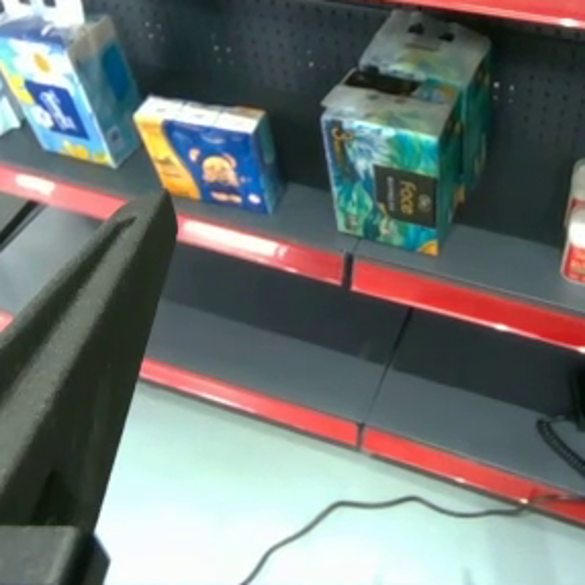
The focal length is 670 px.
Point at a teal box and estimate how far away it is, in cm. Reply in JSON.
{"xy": [64, 66], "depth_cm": 80.4}
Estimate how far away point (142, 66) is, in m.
1.064
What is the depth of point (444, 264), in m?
0.797
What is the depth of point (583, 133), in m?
0.878
